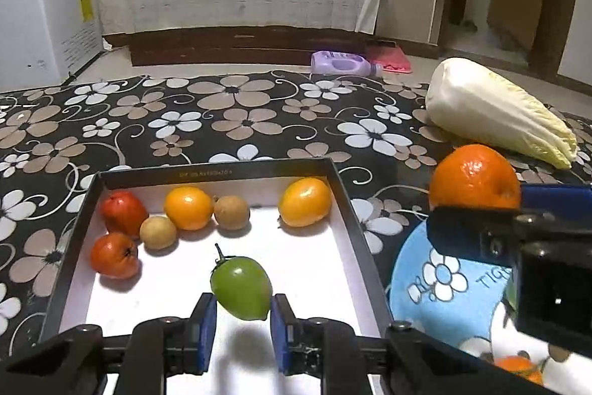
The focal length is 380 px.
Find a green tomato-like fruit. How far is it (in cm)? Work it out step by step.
Position in the image: (241, 287)
Endpoints: (210, 279), (272, 287)
Size in pixels = sqrt((272 - 210)**2 + (287 - 279)**2) = 63 px
True size ~ 2.7 cm
Depth = focal length * true size / size in pixels = 380 * 2.7 / 63 = 16.3 cm
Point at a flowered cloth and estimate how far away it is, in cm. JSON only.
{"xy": [43, 151], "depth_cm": 36.4}
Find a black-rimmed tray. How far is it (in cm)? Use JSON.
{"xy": [361, 242], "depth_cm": 21.1}
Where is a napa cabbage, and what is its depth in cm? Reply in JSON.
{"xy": [496, 121], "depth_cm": 32.1}
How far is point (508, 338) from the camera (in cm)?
18.8
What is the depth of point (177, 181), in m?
0.269
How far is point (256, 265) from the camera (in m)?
0.162
